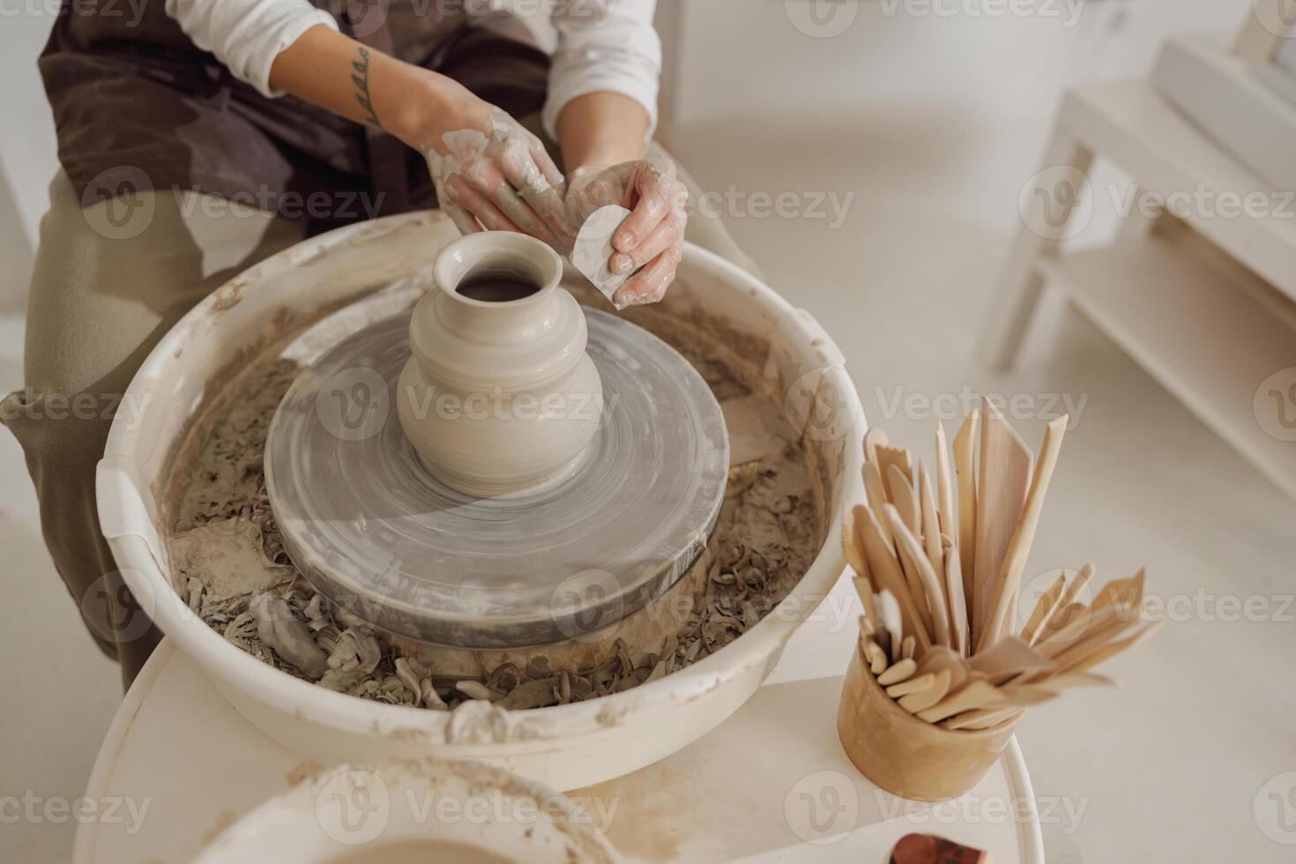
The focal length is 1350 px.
which is deeper the clay tool holder at (958,614) or point (711,311)
Reply in plain English. From the camera's viewpoint, the farther of the clay tool holder at (958,614) and point (711,311) is point (711,311).
Which is further off, the clay vase on wheel or point (674,401)? Reply in plain English. Comparing point (674,401) and the clay vase on wheel, the more distant object is point (674,401).
Tell me the distance between the camera and point (987,544). In mm, please. Reply in plain English. In this image, the depth of point (987,544) is roughly 797 mm.
Hey, which is nearer the camera, point (189,205) or the wooden modeling tool at (995,508)? Reply in plain English. When point (189,205) and the wooden modeling tool at (995,508) are compared by distance to the camera, the closer is the wooden modeling tool at (995,508).
Range to the wooden cup holder at (912,742) (mm)? Reply in plain English. The distance from the camera to the wooden cup holder at (912,742) comes out to 776 mm.
I'd like to know the distance between the clay vase on wheel at (498,369) and the clay tool holder at (958,614). In mm, please. Reply in plain English. The distance from the clay vase on wheel at (498,369) to the clay tool holder at (958,614) is 304 mm.
